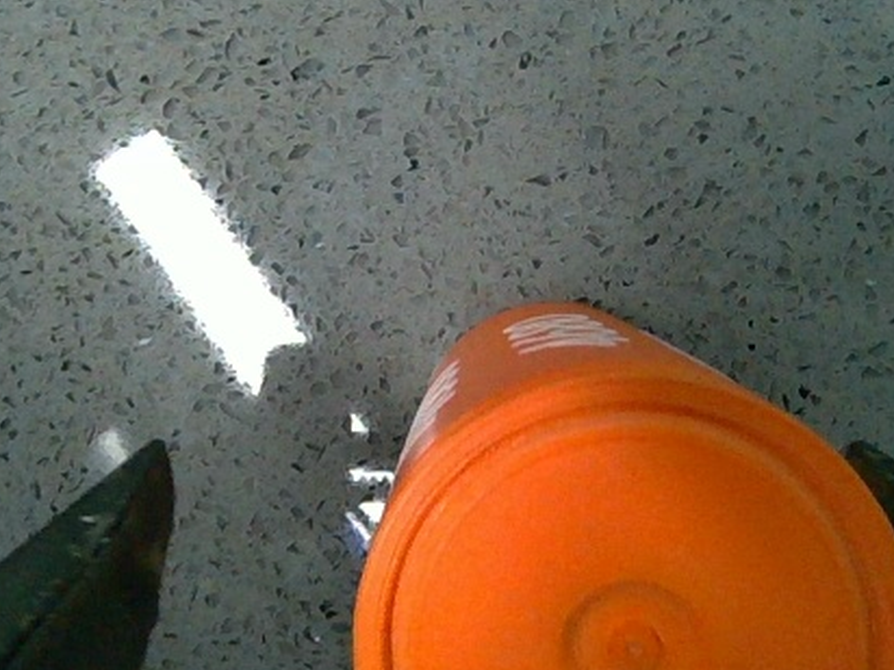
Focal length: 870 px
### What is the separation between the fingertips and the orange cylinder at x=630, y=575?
~36 millimetres

